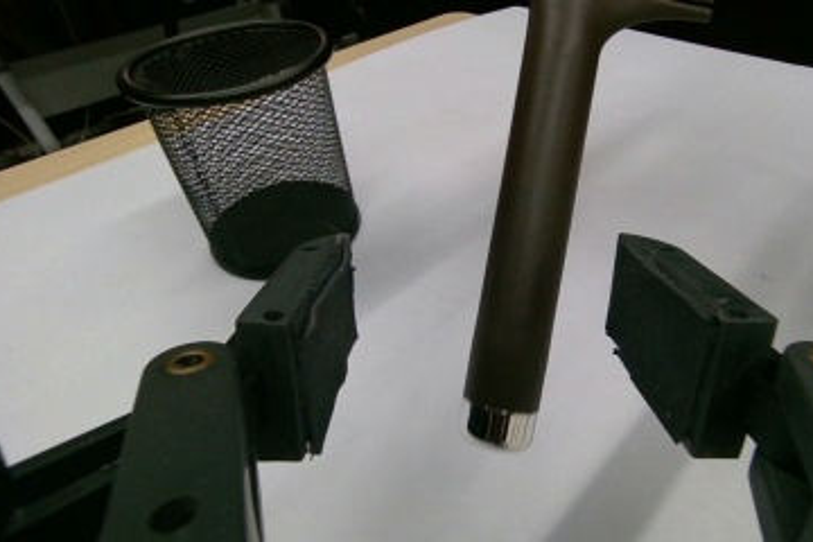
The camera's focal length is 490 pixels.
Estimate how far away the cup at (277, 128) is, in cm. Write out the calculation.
Actual span ≈ 7.5 cm
Opposite edges: (180, 177), (331, 101)
Apparent span = √((331 − 180)² + (177 − 101)²) = 169 px
Distance from the camera = focal length × actual span / apparent span = 490 × 7.5 / 169 = 21.7 cm
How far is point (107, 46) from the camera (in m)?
1.320
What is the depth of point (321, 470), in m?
0.176
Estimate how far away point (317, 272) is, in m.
0.088
